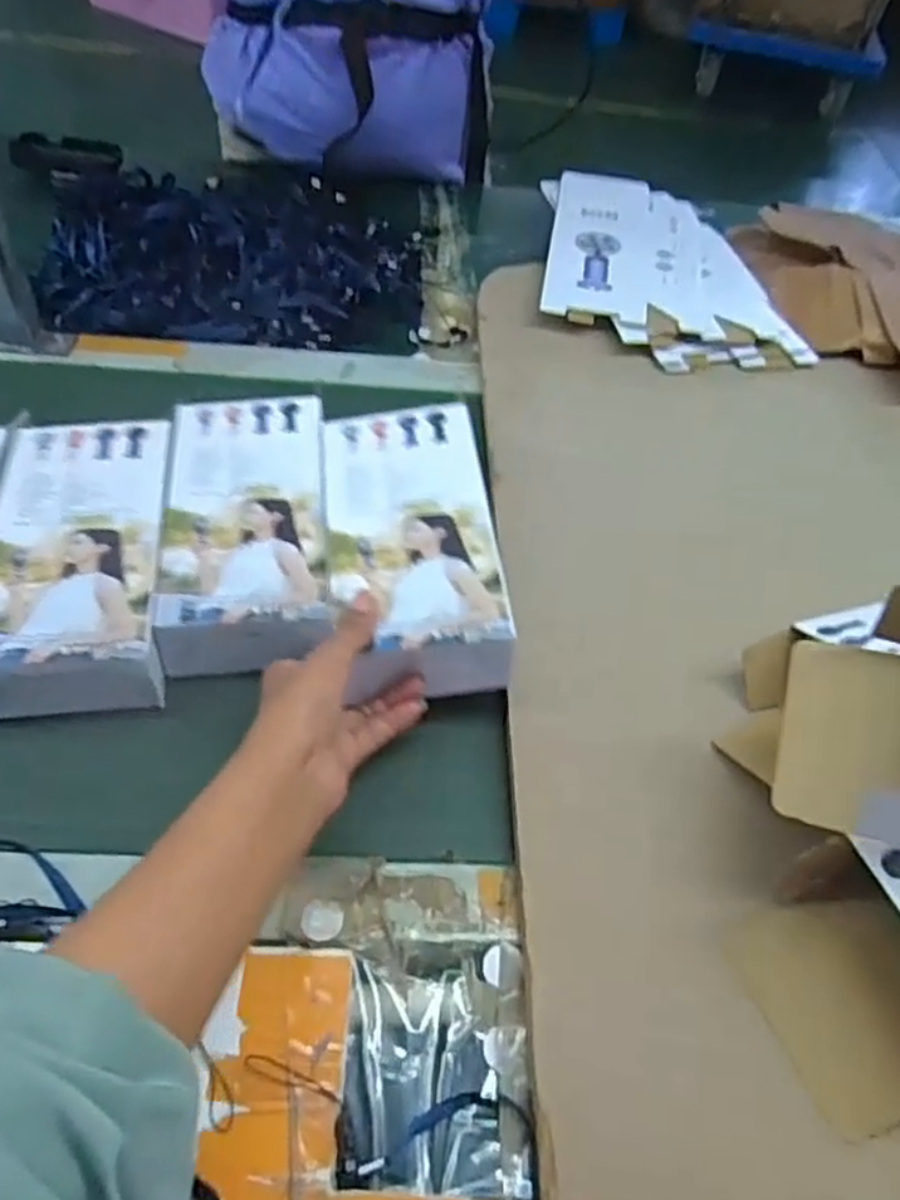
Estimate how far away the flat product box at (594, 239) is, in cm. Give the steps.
Endpoints: (594, 174), (594, 316)
Real size ≈ 14.0 cm
Apparent size = 316 - 174 = 142 px
Focal length ≈ 820 px
Depth = focal length · real size / apparent size = 820 · 14.0 / 142 = 80.8 cm
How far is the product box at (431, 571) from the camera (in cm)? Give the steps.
Endpoints: (388, 411), (437, 699)
Real size ≈ 17.7 cm
Apparent size = √((437 - 388)² + (699 - 411)²) = 292 px
Depth = focal length · real size / apparent size = 820 · 17.7 / 292 = 49.7 cm
